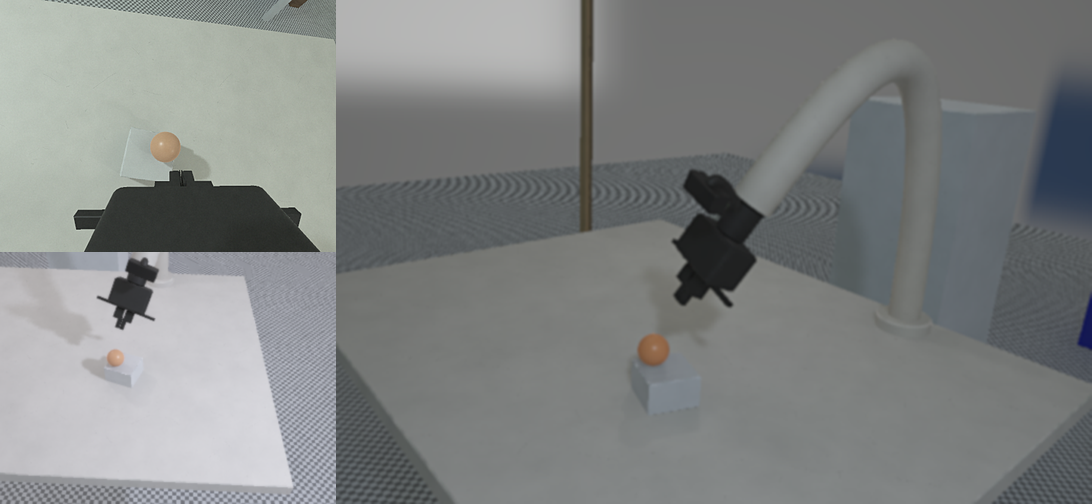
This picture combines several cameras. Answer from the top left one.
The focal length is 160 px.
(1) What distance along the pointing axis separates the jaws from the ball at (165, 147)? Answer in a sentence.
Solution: Projected onto the approach axis, the distance from the fingertips to the ball at (165, 147) comes to 4.8 centimeters.
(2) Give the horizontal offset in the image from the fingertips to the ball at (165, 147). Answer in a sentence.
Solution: The TCP must translate sideways to align with the ball at (165, 147), by 1.4 centimeters left.
